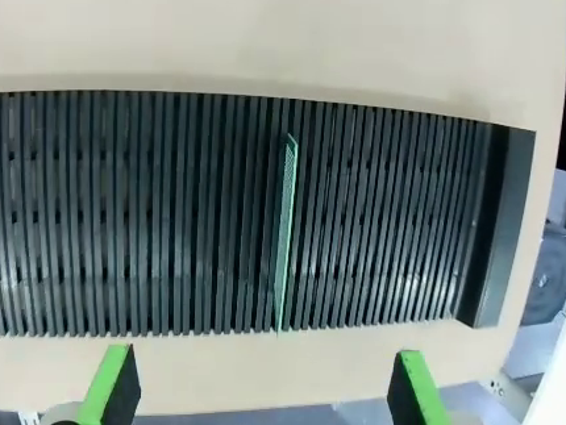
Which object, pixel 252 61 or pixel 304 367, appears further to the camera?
pixel 304 367

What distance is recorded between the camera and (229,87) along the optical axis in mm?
326

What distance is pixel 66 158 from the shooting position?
28.7 cm

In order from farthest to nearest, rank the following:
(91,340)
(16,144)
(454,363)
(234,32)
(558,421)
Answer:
(558,421)
(454,363)
(91,340)
(234,32)
(16,144)

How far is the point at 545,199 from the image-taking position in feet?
1.430

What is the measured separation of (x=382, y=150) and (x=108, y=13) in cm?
22.1

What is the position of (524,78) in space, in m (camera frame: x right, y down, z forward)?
(0.229, -0.127, 0.393)

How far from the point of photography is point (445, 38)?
362 mm

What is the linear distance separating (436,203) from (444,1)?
0.170m

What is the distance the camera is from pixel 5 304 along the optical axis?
297 millimetres

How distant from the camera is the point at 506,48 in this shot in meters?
0.379

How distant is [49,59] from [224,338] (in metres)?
0.254

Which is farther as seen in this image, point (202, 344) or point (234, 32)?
point (202, 344)

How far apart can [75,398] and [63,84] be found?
0.834 feet

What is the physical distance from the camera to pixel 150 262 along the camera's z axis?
12.74 inches

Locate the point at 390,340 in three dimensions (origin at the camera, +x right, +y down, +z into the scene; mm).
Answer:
(101, 119, 422)

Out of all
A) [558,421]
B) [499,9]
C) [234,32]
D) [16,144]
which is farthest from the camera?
[558,421]

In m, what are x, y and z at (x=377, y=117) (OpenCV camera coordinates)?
(0.070, -0.070, 0.338)

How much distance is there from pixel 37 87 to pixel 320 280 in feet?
0.833

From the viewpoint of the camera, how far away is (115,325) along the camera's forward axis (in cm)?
32.4

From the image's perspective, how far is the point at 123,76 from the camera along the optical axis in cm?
30.4

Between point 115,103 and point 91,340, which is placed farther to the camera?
point 91,340

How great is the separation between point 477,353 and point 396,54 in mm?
321
